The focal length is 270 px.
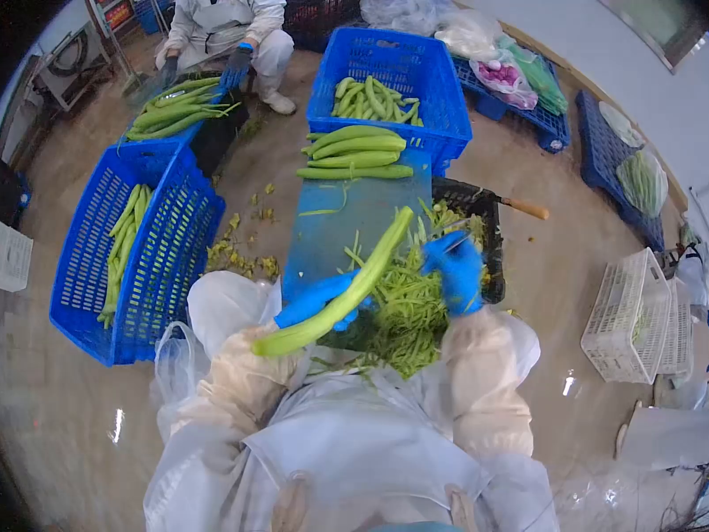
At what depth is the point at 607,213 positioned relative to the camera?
110.5 centimetres

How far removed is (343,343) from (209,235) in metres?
0.659

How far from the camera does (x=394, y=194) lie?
672mm

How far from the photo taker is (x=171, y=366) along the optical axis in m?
0.683

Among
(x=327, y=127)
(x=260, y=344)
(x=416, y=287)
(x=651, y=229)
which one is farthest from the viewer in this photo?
(x=651, y=229)

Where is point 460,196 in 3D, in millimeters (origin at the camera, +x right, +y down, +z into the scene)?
(341, -231, 818)

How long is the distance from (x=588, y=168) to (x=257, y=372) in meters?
1.914

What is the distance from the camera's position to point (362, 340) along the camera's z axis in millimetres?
831

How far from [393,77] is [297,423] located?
56.78 inches

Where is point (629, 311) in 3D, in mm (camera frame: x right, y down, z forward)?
(1164, 170, 695)

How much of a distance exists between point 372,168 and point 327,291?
0.385 m

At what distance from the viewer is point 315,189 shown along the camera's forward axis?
2.175ft

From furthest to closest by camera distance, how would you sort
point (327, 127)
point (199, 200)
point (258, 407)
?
point (199, 200) → point (327, 127) → point (258, 407)

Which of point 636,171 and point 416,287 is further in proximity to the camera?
point 636,171

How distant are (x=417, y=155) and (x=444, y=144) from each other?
104 mm

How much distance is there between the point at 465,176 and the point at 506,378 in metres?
1.023

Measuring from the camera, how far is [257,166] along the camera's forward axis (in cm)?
105.8

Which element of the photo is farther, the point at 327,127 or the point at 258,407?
the point at 327,127

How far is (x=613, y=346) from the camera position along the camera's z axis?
746 millimetres

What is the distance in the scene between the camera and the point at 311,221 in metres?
0.640

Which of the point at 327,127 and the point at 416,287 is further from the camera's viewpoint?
the point at 327,127

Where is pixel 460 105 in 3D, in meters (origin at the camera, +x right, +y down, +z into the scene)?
(0.340, -0.542, 0.746)

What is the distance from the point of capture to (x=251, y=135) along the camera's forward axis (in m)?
1.111
